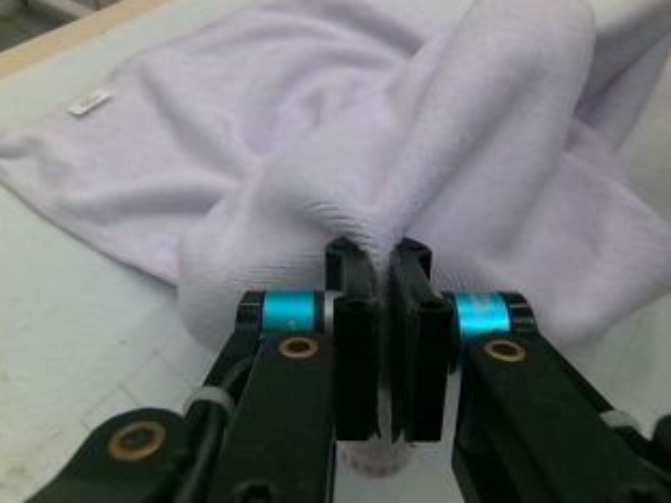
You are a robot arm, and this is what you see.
Operator: I need to know which is nearer the camera, point (392, 302) or point (134, 284).
Robot: point (392, 302)
Operator: Looking at this photo, what's the depth of point (35, 196) in metres? No need to be exact.
Robot: about 0.26 meters
Operator: Judging by depth only, is point (575, 381) nearer to the viewer than point (50, 123)?
Robot: yes
Operator: Let me check the distance from point (575, 381) to point (392, 302). In metres, please. No need to be exact.
Robot: about 0.04 meters
Operator: In three-dimensional space, how far apart are point (35, 196) and point (50, 123) in metres? No need to be exact.
Robot: about 0.07 meters
Operator: distance from camera to point (9, 142) in metres? No need to be exact.
Robot: about 0.29 meters
Operator: From this vantage point, how far off is point (261, 136) in metres? No need to be exact.
Robot: about 0.30 meters
